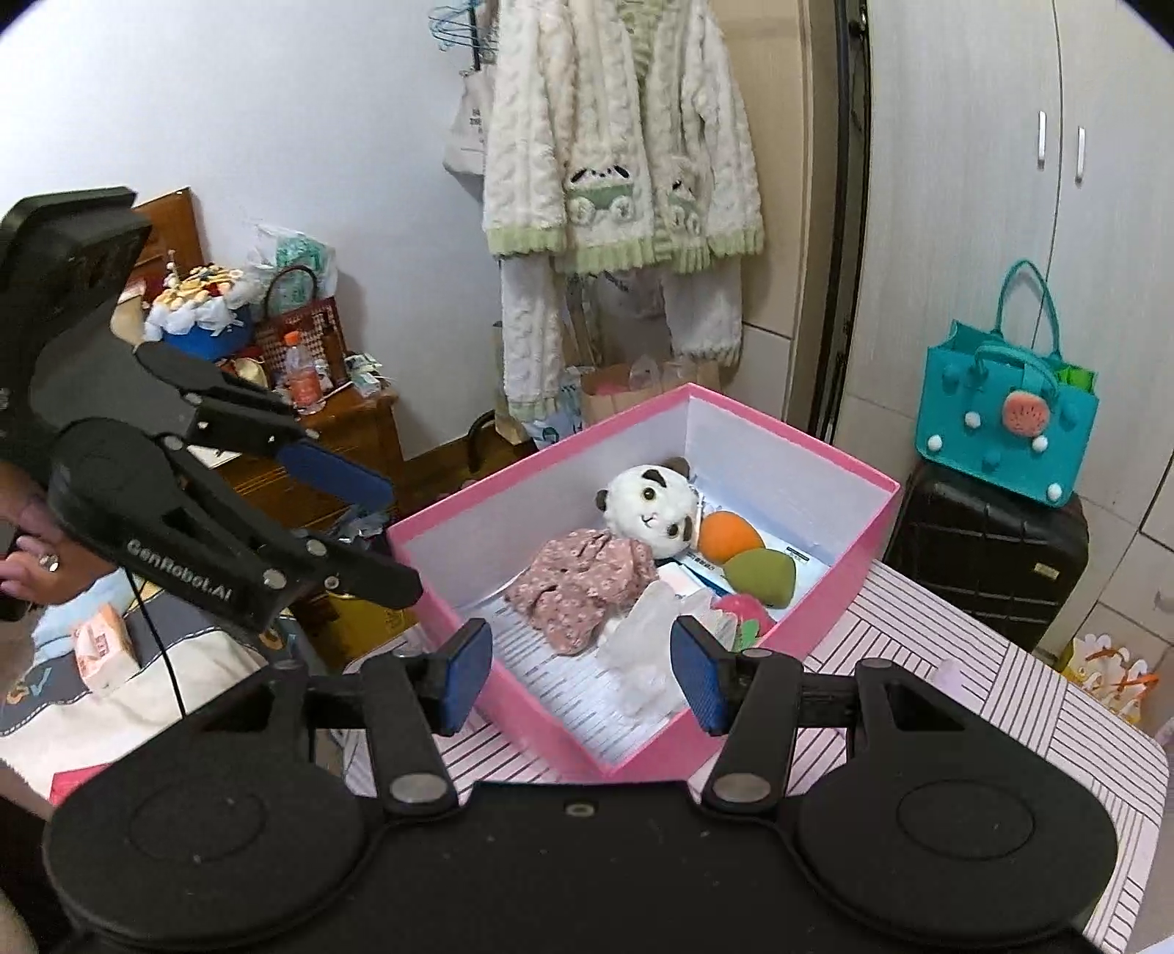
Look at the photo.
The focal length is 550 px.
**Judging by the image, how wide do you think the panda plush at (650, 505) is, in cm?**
Best guess: 7.5 cm.

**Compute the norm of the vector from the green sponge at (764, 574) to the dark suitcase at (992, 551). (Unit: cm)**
The distance is about 62.1 cm.

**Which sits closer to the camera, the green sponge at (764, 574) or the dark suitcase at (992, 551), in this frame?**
The green sponge sits closer.

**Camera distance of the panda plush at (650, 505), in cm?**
It's 40.3 cm away.

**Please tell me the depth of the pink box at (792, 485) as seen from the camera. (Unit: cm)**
41.8 cm from the camera.

